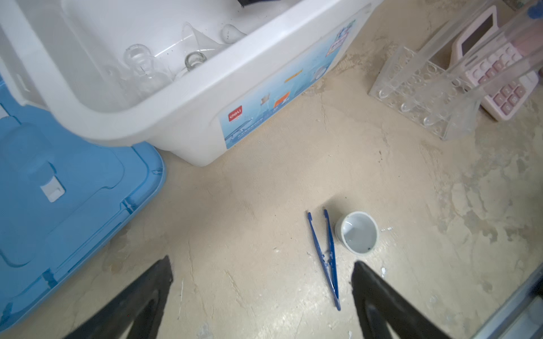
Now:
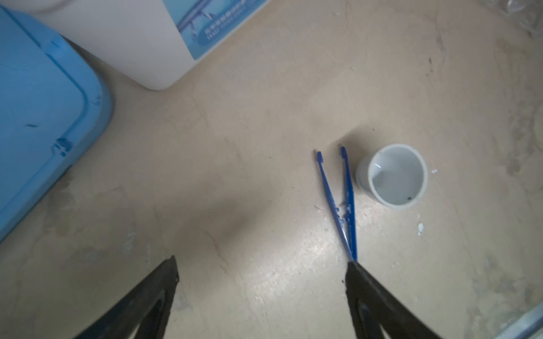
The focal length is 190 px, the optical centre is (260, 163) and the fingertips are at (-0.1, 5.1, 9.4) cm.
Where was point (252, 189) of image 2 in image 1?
[261, 239]
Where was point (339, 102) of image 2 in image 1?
[322, 178]
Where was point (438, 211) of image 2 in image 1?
[395, 258]
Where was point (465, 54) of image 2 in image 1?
[402, 149]
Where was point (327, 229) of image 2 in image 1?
[316, 271]
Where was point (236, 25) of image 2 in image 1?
[255, 128]
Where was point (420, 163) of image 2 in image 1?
[374, 224]
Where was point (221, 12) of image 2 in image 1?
[248, 126]
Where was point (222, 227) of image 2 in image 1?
[239, 268]
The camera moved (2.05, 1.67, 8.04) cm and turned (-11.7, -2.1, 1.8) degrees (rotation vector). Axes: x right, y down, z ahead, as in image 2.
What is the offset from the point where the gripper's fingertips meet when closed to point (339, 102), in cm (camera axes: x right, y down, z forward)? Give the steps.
In image 1: (322, 178)
Lens distortion: small, but non-square pixels can throw off triangulation
Depth ≈ 18.1 cm
Right of the camera ≈ 7.6 cm
Down from the camera ≈ -5.5 cm
Offset = (right, down, depth) - fingertips = (7.6, -5.5, 18.1) - (-0.1, 5.1, 9.4) = (7.7, -10.6, 8.7) cm
Between the fingers? no
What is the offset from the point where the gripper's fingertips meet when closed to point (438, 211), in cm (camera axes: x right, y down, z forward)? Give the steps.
In image 1: (395, 258)
Lens distortion: small
Corrected for the turn = (395, 258) rotated by (11.7, 2.1, -1.8) degrees = (397, 211)
Parallax in x = 397 - 438 = -41 px
Pixels from centre = 397 - 260 = 137 px
Depth = (focal length × move right - pixels from centre × move ahead) / parallax = (190 × 2.05 - 137 × 8.04) / (-41) = (389.5 - 1101.48) / (-41) = -711.98 / (-41) = 17.4 cm
Right of the camera ≈ 16.4 cm
Down from the camera ≈ 4.1 cm
Offset = (right, down, depth) - fingertips = (16.4, 4.1, 17.4) - (-0.1, 5.1, 9.4) = (16.5, -1.0, 8.0) cm
Between the fingers? no
